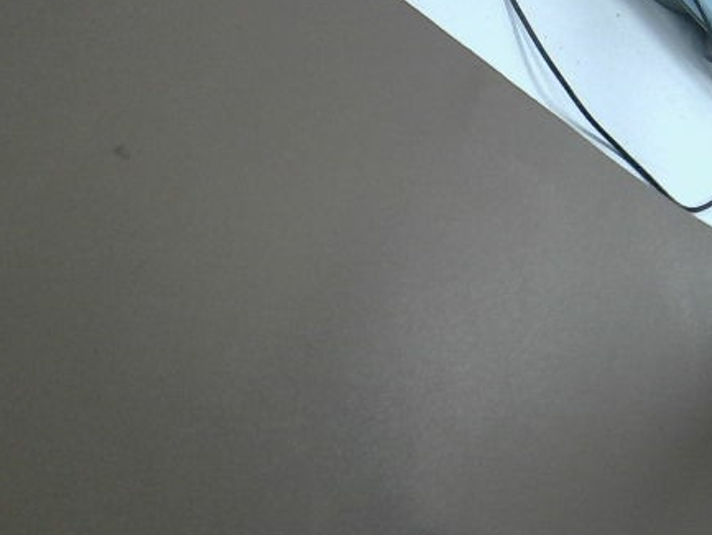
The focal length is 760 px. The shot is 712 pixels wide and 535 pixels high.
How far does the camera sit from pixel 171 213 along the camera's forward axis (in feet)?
0.680

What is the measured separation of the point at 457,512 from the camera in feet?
0.679

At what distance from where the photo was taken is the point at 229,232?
21.2 centimetres

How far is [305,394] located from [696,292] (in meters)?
0.166

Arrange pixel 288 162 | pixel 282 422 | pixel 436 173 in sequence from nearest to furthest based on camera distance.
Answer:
1. pixel 282 422
2. pixel 288 162
3. pixel 436 173

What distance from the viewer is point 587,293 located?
10.22 inches

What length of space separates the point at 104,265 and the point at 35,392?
3.5 cm

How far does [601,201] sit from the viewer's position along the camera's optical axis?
0.922 feet

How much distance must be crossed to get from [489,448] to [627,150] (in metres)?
0.310

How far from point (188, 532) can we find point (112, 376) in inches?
1.59

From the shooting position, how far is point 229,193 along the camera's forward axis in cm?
21.7

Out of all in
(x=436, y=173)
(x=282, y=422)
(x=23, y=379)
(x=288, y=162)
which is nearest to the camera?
(x=23, y=379)

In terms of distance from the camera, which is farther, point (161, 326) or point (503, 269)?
point (503, 269)

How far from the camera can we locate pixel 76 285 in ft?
0.620

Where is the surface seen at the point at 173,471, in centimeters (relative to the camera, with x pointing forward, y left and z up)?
(18.1, 4.3, -4.8)

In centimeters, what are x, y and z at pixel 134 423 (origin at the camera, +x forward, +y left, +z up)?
(18.2, 5.2, -3.7)

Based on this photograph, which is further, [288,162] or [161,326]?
[288,162]

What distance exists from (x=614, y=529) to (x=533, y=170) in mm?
124

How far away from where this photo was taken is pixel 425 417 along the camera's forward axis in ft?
0.703

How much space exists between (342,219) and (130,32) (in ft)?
0.263

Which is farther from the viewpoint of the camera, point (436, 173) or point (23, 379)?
point (436, 173)

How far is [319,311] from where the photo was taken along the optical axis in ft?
0.702

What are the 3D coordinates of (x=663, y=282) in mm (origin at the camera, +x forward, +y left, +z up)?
(278, -114, -5)
